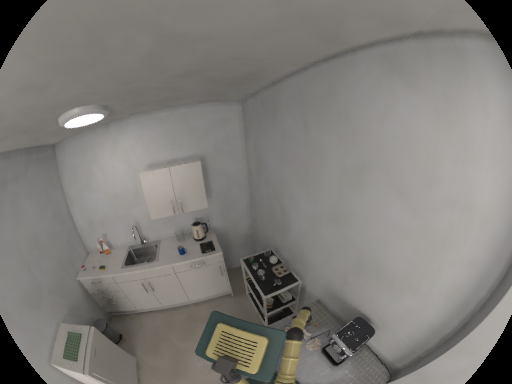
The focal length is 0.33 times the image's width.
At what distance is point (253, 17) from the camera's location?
0.38 meters

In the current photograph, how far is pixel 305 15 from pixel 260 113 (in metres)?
1.31

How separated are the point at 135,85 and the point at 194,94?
0.69 meters

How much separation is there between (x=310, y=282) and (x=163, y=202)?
5.653 feet

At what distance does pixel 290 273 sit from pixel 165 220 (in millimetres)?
1710

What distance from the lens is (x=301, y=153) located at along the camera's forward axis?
3.957ft

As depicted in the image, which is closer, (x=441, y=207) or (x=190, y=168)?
(x=441, y=207)

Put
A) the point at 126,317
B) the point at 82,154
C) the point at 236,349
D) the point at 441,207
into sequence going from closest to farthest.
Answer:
the point at 236,349 → the point at 441,207 → the point at 82,154 → the point at 126,317

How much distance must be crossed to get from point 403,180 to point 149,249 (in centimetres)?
266.4

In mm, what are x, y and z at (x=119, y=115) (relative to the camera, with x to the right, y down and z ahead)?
(-1510, -846, 1333)

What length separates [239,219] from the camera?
253.1cm

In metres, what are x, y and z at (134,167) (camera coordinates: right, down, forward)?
(-1.496, -0.302, 1.725)

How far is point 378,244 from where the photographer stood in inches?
28.16

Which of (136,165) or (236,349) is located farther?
(136,165)

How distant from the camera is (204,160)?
2082 mm

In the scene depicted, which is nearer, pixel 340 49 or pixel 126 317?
pixel 340 49

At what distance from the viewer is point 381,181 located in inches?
26.07

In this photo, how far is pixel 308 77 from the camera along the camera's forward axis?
35.98 inches

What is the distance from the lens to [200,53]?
624 millimetres

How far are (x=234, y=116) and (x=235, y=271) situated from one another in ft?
7.91

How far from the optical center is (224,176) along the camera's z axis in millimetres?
2252

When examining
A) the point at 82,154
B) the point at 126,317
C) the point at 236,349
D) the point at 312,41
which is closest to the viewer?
the point at 236,349

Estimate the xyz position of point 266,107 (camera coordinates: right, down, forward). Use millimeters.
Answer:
(101, -812, 1506)
